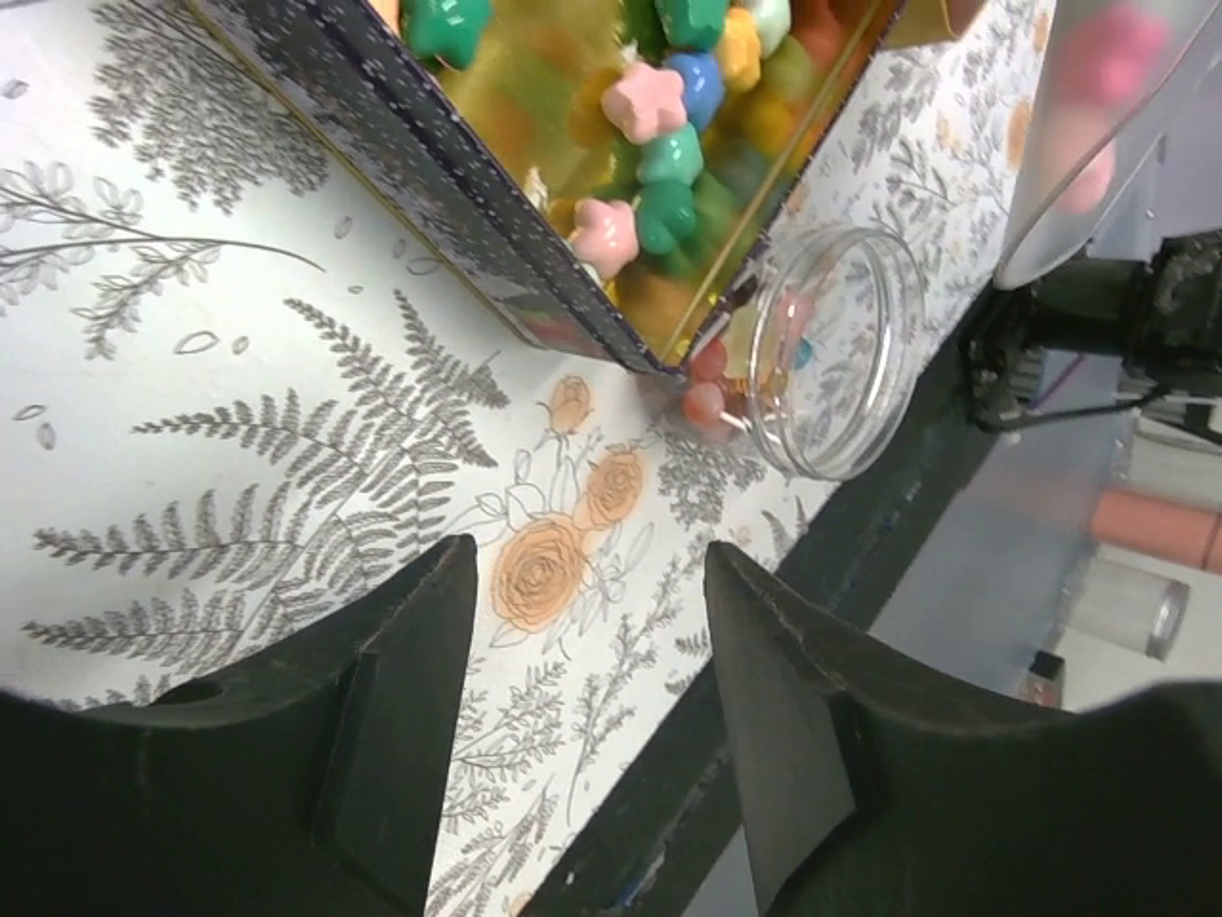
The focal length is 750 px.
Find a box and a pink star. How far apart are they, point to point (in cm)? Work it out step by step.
Box: at (329, 56), depth ≈ 13.4 cm
Pink star: at (642, 104), depth ≈ 20.8 cm
Difference across the image ≈ 6.7 cm
Depth difference = 20.8 − 13.4 = 7.4 cm
Total distance = √(difference across the image² + depth difference²) = √(6.7² + 7.4²) = 10.0 cm
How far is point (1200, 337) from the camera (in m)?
0.407
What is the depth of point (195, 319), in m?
0.162
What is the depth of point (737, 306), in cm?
24.8
